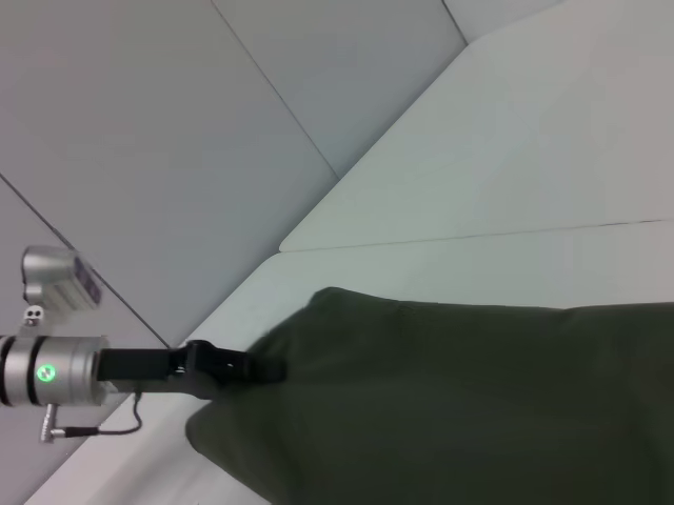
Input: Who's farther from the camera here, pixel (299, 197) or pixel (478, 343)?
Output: pixel (299, 197)
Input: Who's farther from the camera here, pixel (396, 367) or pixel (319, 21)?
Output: pixel (319, 21)
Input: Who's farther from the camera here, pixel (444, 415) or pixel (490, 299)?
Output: pixel (490, 299)
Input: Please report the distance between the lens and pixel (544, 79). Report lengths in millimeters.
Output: 844 mm
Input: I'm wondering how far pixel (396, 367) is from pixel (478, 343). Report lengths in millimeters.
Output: 75 mm
